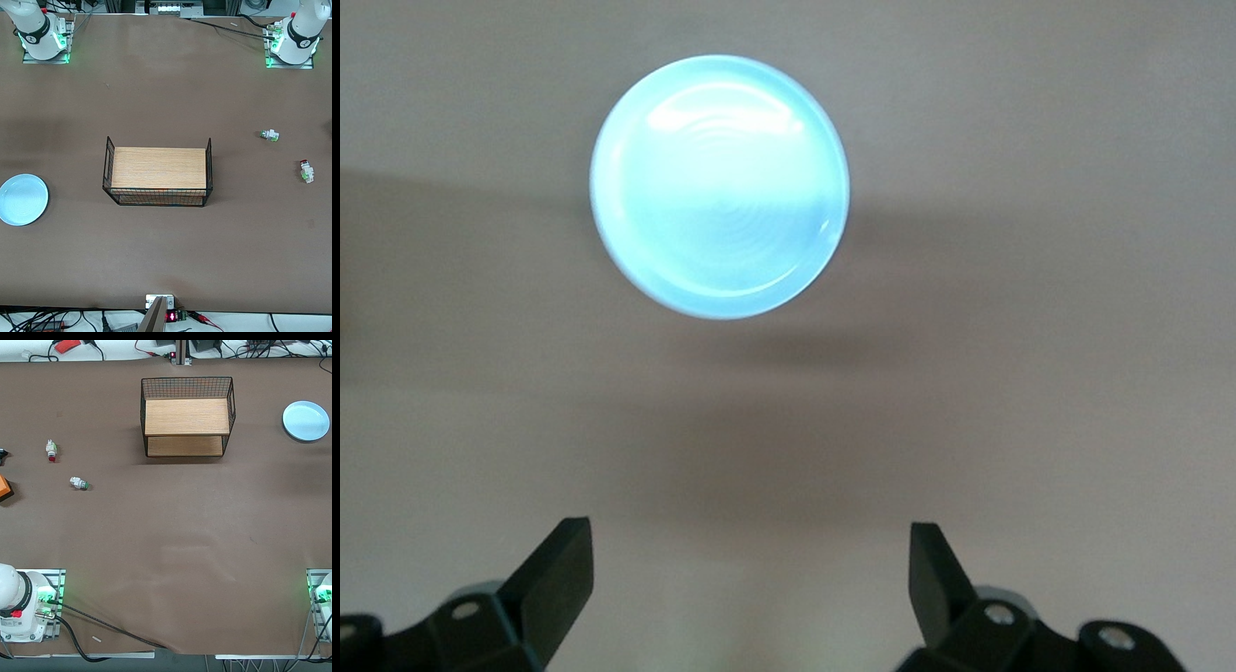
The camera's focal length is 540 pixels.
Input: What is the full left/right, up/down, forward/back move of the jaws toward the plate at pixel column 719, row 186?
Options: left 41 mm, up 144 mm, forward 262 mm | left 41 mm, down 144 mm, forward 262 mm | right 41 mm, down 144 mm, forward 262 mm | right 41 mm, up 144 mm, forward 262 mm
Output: left 41 mm, up 144 mm, forward 262 mm
